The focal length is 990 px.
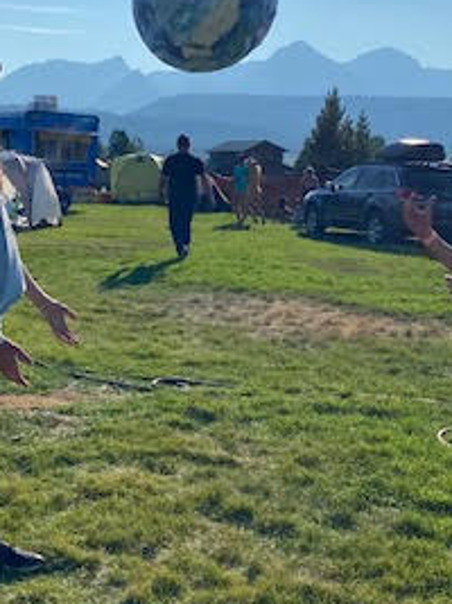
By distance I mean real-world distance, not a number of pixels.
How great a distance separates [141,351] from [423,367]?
2539mm

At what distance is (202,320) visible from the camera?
1118 cm

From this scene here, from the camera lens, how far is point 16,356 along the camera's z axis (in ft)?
12.2

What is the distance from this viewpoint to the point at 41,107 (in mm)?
35615

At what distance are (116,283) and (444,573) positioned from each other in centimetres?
965

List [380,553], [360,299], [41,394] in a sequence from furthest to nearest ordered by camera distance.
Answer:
[360,299] > [41,394] > [380,553]

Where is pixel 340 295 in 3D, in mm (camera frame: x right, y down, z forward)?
(1475, -96, 13355)

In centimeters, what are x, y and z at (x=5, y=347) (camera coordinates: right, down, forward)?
(-83, 17, 369)

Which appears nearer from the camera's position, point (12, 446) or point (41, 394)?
point (12, 446)

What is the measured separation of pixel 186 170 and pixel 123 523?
11.4 meters

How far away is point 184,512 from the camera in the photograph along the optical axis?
5.08 metres

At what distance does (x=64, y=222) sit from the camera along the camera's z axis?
2531 centimetres

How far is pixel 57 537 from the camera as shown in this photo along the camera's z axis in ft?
15.1

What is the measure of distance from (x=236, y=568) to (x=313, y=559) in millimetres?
371

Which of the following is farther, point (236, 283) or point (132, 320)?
point (236, 283)

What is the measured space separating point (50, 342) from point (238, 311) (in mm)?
3259

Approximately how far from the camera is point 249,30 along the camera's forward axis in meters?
7.76

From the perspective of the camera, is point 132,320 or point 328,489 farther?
point 132,320

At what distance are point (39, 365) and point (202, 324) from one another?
301cm

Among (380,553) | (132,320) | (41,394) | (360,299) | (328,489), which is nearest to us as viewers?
(380,553)

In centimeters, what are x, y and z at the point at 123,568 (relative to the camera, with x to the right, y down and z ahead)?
(-45, 116, 432)

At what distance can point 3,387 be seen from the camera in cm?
741

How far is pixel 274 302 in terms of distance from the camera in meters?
12.6
